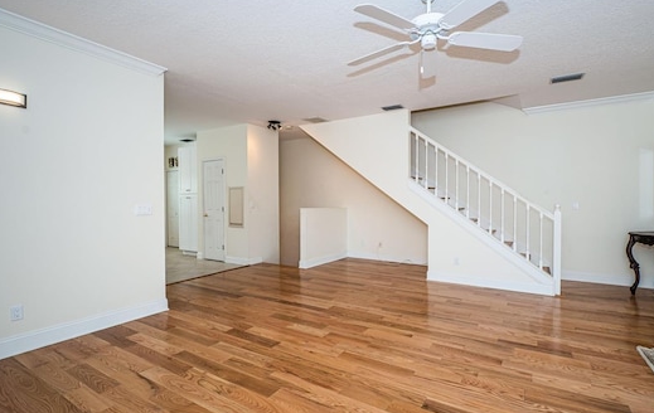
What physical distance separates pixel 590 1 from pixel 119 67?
171 inches

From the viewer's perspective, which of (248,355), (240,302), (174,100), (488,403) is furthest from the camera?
(174,100)

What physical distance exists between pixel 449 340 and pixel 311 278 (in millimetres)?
2818

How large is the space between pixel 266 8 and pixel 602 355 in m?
3.93

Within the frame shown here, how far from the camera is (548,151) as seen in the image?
496cm

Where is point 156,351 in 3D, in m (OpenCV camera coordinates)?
(-1.45, 1.26, 2.76)

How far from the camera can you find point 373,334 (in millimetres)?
2992

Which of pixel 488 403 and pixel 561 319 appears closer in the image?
pixel 488 403

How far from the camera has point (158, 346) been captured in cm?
286

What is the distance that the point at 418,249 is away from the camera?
6.37 metres

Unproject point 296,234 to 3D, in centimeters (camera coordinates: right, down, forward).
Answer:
(-76, 76, 832)

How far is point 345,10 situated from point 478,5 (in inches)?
40.6

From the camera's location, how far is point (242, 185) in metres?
6.46

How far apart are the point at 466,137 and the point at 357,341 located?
4453mm

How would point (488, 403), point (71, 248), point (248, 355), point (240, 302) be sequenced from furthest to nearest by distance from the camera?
point (240, 302) > point (71, 248) > point (248, 355) > point (488, 403)

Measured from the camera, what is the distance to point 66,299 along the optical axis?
3115 millimetres

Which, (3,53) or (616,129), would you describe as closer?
(3,53)

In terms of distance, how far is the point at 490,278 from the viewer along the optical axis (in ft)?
14.7

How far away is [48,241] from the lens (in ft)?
9.92

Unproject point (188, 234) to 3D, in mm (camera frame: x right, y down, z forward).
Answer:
(-3348, 714, 7919)

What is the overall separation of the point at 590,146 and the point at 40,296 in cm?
709

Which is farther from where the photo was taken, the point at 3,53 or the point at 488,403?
the point at 3,53

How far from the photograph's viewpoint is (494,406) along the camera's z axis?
184cm
